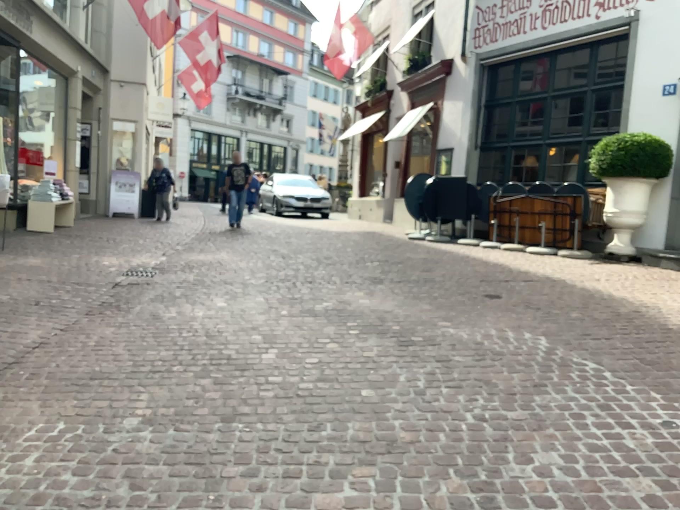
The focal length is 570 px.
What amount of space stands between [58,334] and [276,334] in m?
1.62

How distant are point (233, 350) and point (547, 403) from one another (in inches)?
79.5

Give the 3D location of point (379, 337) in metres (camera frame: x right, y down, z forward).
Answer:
(0.33, 0.61, 4.22)

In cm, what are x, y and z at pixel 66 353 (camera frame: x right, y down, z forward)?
(-181, 66, 387)

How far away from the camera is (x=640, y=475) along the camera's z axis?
2.38 m

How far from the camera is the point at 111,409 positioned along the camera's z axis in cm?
301

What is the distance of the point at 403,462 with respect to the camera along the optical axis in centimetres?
248

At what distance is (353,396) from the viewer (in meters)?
3.17

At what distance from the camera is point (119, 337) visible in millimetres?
4172

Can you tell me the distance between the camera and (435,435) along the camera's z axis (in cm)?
272

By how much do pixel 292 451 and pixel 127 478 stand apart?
0.70 meters

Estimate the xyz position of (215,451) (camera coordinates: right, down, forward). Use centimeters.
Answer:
(-54, 88, 257)

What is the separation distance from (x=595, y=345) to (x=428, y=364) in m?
1.31

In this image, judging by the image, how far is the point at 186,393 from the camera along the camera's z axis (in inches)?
126

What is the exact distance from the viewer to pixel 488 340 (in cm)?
417

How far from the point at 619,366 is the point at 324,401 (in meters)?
1.93

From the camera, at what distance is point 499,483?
7.60 feet
